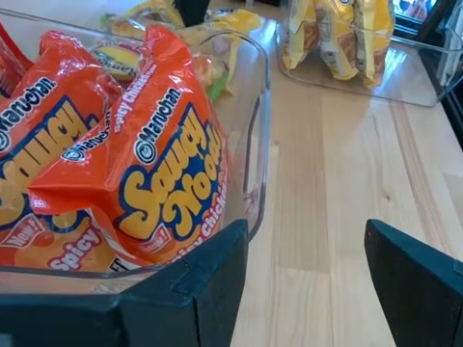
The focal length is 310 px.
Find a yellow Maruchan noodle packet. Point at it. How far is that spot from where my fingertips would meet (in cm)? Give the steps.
Where the fingertips would meet: at (305, 231), depth: about 11.0 cm
Yellow Maruchan noodle packet: at (373, 24), depth: about 35.4 cm
Forward = object depth - fingertip depth = 35.4 - 11.0 = 24.4 cm
Right of the fingertips: about 10.1 cm
Down from the fingertips: about -19.3 cm
Straight-line distance = sqrt(forward^2 + right^2 + down^2) = sqrt(24.4^2 + 10.1^2 + (-19.3)^2) = 32.7 cm
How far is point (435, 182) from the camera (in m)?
0.338
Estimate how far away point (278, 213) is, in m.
0.266
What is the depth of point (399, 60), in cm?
49.6
